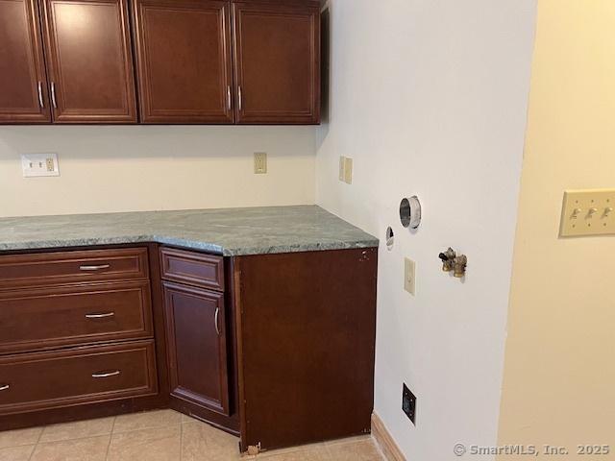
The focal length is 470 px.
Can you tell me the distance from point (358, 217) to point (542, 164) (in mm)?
1103

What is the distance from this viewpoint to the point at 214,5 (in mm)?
2129

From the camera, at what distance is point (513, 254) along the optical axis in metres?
1.08

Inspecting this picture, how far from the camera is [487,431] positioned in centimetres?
122

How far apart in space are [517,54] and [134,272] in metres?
1.67

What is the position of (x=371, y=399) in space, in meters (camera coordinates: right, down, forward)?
(0.28, 0.73, 2.03)

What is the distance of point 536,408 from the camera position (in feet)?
3.90

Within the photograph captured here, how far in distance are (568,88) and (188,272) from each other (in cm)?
149

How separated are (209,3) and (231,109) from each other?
475 millimetres

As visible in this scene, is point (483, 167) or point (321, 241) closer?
point (483, 167)

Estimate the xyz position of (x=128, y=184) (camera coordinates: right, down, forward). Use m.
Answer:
(-0.97, -0.25, 2.52)

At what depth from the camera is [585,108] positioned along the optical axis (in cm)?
103

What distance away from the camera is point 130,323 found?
208cm

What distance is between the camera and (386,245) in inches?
71.4

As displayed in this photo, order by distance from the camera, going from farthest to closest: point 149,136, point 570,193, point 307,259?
point 149,136 > point 307,259 > point 570,193

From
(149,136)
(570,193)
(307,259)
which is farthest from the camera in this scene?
(149,136)

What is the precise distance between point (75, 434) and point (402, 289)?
1.58 metres

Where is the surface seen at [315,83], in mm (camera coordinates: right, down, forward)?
(41, -732, 2320)

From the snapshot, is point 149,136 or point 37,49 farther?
point 149,136

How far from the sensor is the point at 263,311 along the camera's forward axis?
1.83 meters

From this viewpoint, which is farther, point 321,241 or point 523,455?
point 321,241

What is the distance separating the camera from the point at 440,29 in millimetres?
1329

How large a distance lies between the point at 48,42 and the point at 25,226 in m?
0.84
